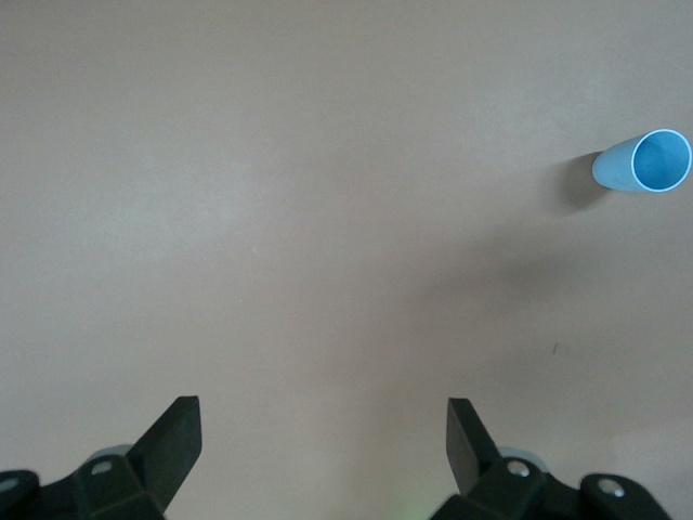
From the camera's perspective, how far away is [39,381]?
2.097 feet

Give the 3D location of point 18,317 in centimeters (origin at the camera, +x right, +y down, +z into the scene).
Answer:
(-49.7, 8.0, 62.4)

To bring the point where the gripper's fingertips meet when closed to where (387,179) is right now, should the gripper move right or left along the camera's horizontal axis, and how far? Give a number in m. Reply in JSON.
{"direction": "right", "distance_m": 0.065}

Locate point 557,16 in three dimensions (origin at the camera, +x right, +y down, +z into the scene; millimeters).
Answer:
(296, -354, 594)

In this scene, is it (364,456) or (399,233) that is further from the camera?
(364,456)

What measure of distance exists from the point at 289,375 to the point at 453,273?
0.298 m

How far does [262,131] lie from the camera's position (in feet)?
1.969

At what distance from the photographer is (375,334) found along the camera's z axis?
0.650 m

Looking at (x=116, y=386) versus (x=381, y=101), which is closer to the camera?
(x=381, y=101)

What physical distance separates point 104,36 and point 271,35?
0.751 ft

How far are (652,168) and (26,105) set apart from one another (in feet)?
2.872

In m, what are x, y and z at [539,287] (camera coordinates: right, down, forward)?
(0.295, 0.036, 0.650)

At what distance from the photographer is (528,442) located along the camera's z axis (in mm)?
686

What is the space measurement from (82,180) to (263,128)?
272 mm

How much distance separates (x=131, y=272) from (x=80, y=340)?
135mm

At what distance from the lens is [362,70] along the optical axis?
59.4 centimetres

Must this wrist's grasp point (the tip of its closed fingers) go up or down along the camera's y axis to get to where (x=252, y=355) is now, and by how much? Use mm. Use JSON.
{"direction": "down", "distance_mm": 78}

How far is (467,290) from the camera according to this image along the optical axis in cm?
64.6

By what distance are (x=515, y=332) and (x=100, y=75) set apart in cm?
71.8

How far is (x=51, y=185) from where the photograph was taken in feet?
1.966

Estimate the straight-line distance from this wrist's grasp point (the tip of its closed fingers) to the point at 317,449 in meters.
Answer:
0.562

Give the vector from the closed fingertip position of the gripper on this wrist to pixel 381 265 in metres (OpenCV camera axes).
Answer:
(0.058, -0.060, 0.471)

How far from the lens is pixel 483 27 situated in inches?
23.33

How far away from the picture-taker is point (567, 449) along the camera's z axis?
69.0 cm

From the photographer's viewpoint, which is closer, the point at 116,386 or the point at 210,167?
the point at 210,167
